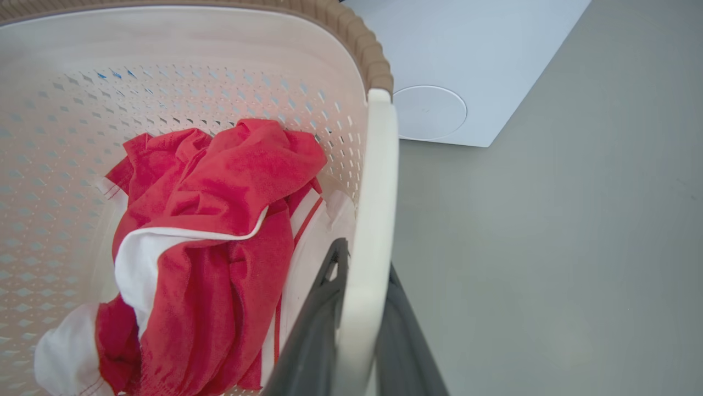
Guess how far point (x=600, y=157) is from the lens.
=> around 0.233 m
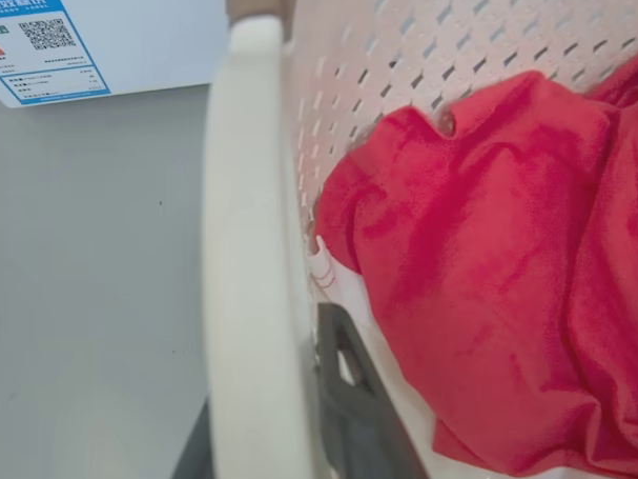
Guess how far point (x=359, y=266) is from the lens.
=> around 0.187 m
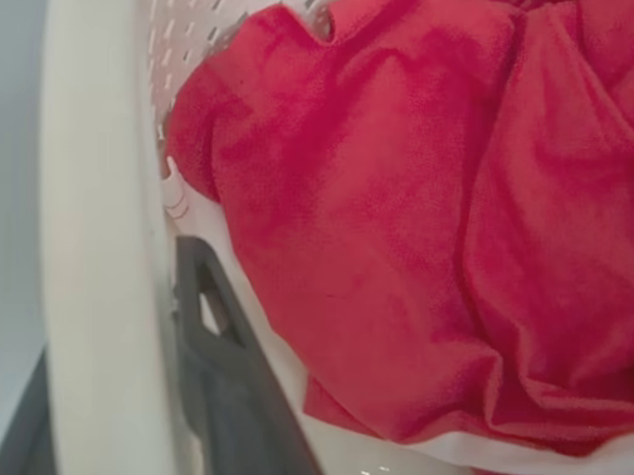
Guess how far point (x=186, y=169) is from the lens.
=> around 0.180 m
